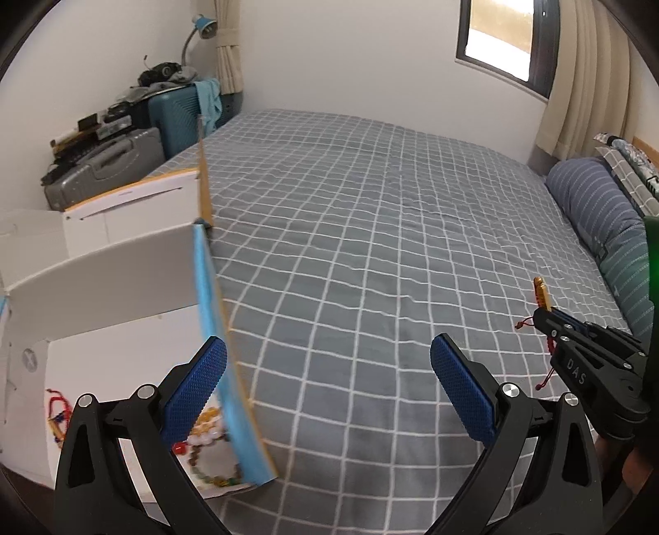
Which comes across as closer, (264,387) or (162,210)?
(264,387)

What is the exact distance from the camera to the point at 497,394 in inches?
2.45

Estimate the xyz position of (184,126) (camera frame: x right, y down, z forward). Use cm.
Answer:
(-54.5, -54.8, 73.4)

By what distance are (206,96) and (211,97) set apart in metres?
0.035

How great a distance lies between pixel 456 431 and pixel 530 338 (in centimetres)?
20.0

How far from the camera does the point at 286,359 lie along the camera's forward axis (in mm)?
254

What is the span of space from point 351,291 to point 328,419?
169mm

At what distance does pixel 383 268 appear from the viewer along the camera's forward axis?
373mm

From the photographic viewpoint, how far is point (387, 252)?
1.333ft

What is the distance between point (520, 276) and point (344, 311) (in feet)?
1.230

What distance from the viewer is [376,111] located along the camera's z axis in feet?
3.055

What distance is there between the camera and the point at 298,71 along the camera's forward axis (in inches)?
34.04

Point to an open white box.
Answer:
(107, 272)

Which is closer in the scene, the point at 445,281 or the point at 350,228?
the point at 445,281

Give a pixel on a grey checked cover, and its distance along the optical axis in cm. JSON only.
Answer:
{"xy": [371, 247], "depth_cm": 41.1}

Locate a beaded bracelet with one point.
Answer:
(210,469)

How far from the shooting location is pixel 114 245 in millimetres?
188

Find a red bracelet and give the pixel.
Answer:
(56, 414)

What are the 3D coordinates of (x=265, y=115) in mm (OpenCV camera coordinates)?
(-276, -683, 941)

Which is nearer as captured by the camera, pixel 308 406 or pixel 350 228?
pixel 308 406

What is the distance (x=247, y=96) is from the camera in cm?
97.7
